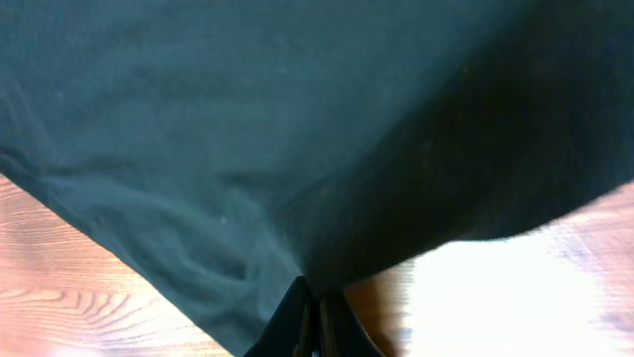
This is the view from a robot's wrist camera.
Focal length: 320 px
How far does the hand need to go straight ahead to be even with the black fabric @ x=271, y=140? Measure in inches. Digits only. 4.8
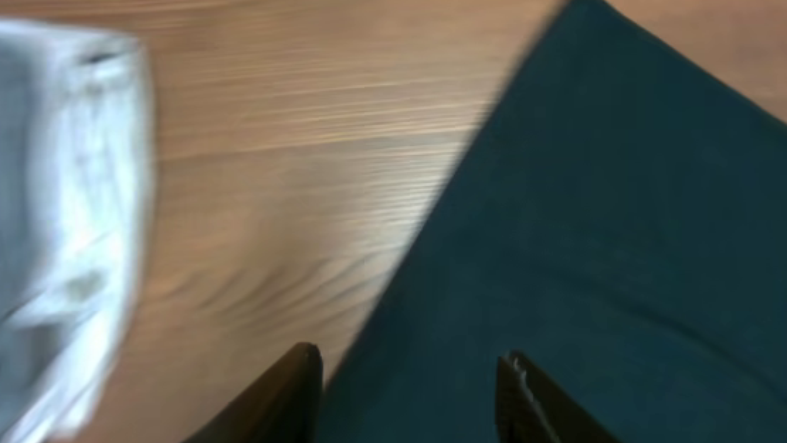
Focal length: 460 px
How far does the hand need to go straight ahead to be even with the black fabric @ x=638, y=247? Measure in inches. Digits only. 9.9
